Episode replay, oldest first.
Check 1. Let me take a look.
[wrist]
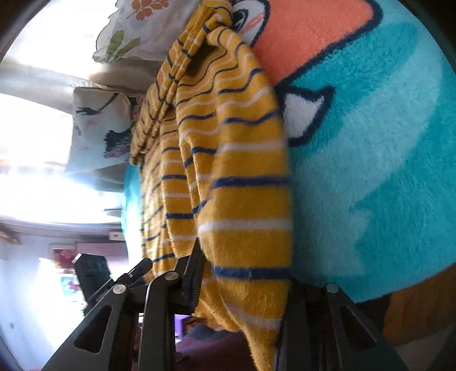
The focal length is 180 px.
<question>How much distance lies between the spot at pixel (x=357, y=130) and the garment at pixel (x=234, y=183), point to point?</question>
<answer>68 millimetres</answer>
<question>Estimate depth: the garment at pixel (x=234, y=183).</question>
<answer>Depth: 85 millimetres.</answer>
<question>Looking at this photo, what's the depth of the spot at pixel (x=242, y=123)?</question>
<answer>Around 99 millimetres.</answer>
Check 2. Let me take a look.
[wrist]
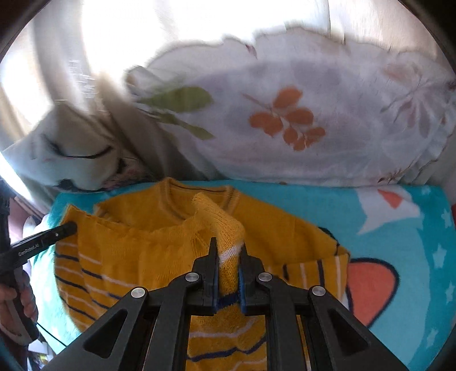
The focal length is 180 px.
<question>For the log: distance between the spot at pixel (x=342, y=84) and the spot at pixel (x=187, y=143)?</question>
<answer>approx 207 millimetres</answer>
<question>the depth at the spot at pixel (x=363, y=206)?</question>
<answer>Roughly 210 millimetres from the viewpoint.</answer>
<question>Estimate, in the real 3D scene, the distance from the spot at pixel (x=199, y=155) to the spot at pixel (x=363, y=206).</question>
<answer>Just about 271 millimetres.</answer>
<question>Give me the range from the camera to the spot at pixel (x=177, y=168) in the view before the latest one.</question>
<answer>It's 170 millimetres away.</answer>
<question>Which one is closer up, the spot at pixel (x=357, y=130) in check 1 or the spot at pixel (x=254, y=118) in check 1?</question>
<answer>The spot at pixel (x=357, y=130) in check 1 is closer.</answer>
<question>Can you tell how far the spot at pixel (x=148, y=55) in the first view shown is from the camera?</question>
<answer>Looks like 307 millimetres.</answer>
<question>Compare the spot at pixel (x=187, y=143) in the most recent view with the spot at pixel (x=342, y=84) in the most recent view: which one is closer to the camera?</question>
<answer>It looks like the spot at pixel (x=342, y=84) in the most recent view is nearer.</answer>
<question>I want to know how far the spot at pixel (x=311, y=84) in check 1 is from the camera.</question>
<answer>It's 80 millimetres away.</answer>
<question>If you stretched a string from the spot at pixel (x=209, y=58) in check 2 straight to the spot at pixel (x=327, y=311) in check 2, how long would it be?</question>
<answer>Around 210 millimetres, point to point.</answer>
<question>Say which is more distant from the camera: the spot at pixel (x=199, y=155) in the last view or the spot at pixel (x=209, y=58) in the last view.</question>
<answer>The spot at pixel (x=199, y=155) in the last view is farther.</answer>
